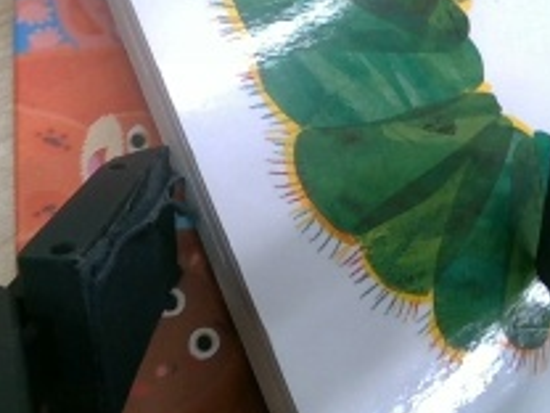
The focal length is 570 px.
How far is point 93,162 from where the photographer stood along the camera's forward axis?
10.3cm

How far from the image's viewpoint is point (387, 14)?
0.091 meters

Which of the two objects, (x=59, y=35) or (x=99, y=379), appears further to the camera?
(x=59, y=35)

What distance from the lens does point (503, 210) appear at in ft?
0.302

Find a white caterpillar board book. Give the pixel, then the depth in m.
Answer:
(376, 62), 0.089 m

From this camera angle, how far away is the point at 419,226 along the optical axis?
8.7 cm

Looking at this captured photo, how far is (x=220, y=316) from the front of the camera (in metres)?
0.107

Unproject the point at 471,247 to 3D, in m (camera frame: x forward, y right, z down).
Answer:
(0.089, 0.031, 0.006)

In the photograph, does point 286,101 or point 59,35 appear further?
point 59,35

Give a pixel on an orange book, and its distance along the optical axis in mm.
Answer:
(72,88), 103 mm

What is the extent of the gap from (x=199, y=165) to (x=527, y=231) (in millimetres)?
55

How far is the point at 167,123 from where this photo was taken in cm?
8.3

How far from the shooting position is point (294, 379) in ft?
0.255

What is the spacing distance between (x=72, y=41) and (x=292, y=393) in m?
0.073

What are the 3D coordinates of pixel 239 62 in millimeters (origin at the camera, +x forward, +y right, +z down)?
(82, -5, -21)

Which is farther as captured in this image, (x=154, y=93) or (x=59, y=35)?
(x=59, y=35)

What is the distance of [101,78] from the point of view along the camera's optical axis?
105 millimetres

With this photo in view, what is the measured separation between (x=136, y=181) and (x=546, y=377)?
0.229 feet

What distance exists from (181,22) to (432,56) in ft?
0.135
